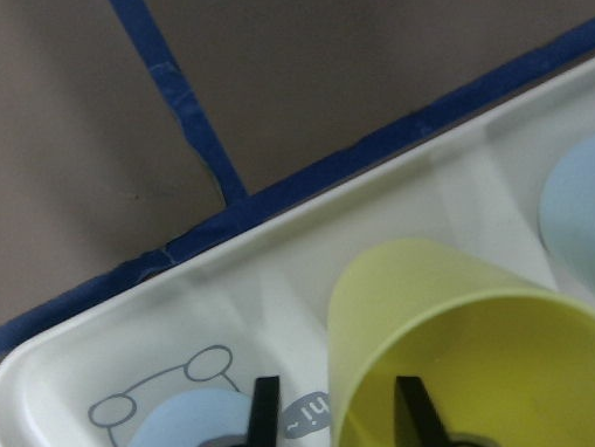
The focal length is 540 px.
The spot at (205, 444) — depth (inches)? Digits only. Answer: 4.9
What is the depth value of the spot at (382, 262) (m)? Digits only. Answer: 0.176
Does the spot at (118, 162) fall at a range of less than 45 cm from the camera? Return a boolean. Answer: true
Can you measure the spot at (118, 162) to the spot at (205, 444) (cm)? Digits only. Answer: 10.4
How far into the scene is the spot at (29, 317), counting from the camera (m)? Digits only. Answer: 0.198
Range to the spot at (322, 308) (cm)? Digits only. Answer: 20.3
